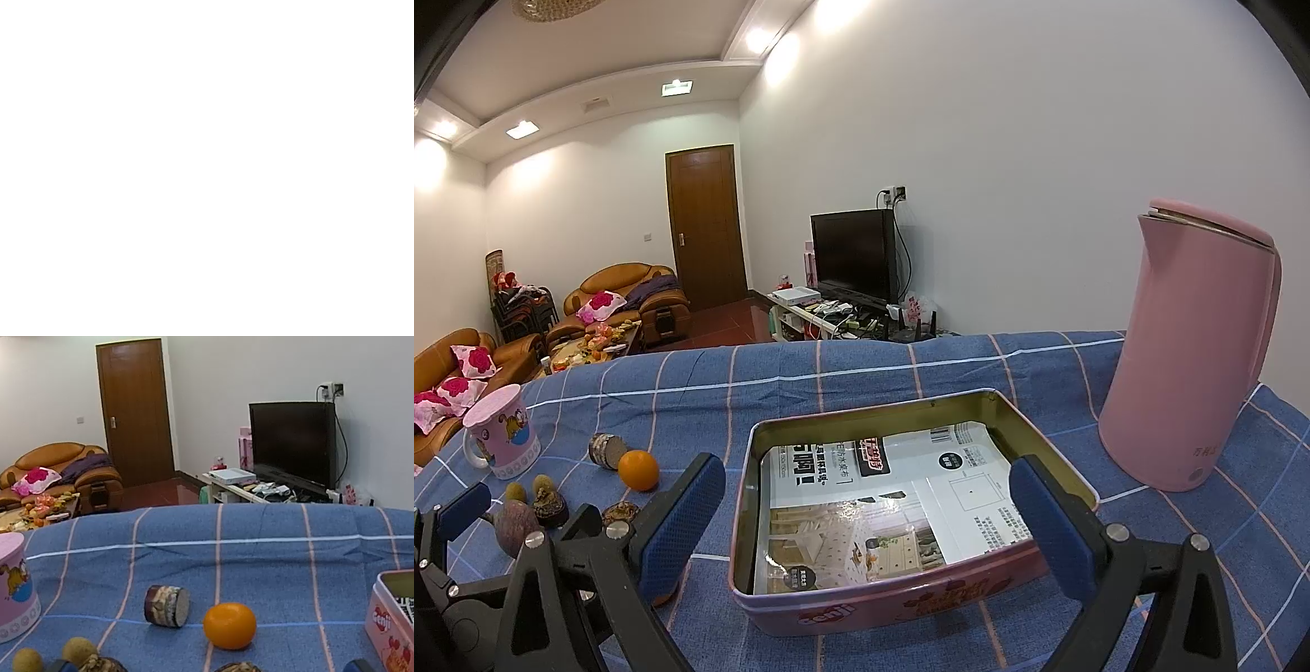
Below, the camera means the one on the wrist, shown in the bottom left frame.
pixel (54, 561) observed depth:
0.35 metres
pixel (73, 344) depth value:
3.66 metres
pixel (128, 582) distance from pixel (371, 571):
0.24 metres
direct distance pixel (73, 344)–pixel (229, 495):
3.28 metres
3D dist pixel (54, 561) to pixel (384, 400):
1.47 metres
pixel (384, 400) depth value:
1.26 metres
camera depth of pixel (120, 501):
3.29 metres
